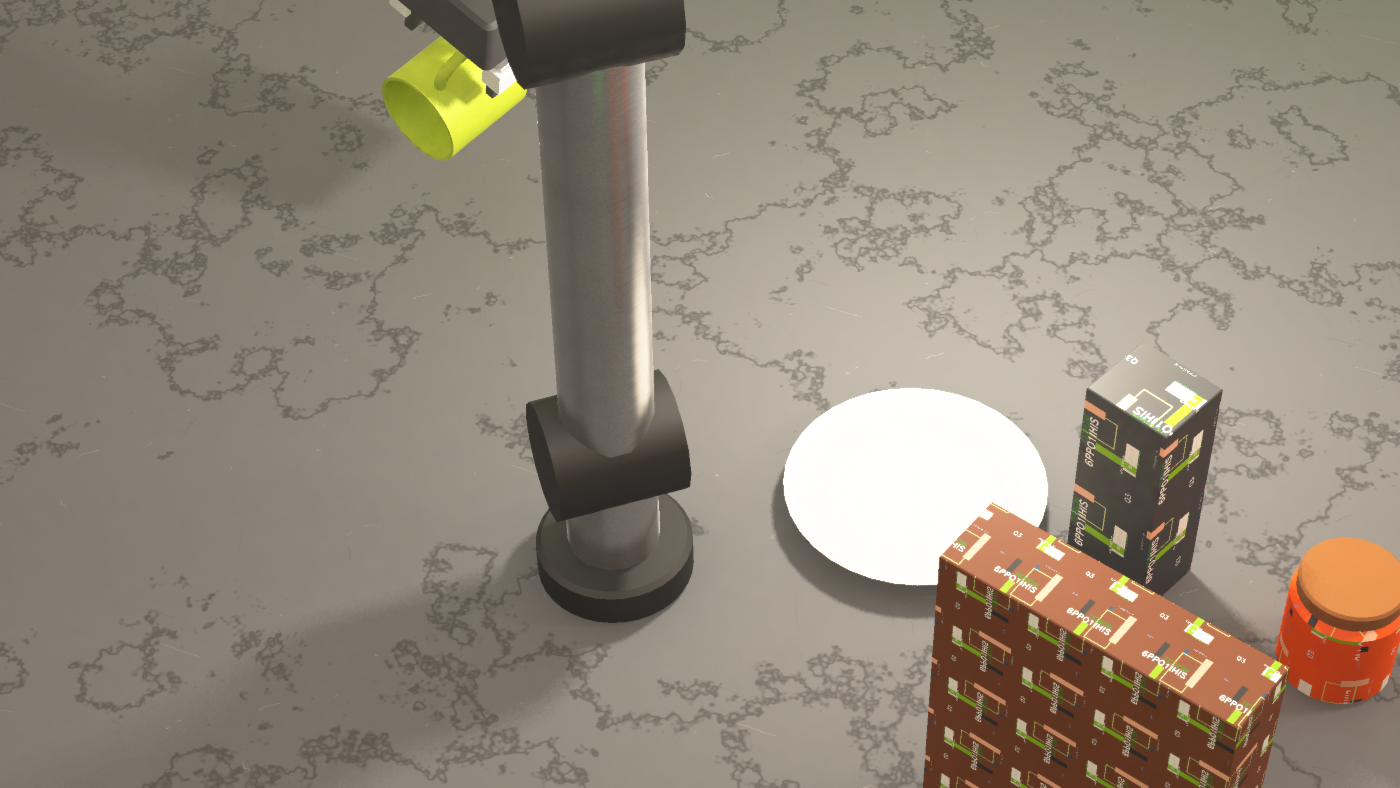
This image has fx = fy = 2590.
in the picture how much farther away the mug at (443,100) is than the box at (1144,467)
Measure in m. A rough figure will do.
0.3 m.
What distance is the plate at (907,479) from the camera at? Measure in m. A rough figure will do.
2.0 m.
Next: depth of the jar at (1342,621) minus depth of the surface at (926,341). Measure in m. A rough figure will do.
-0.3 m.
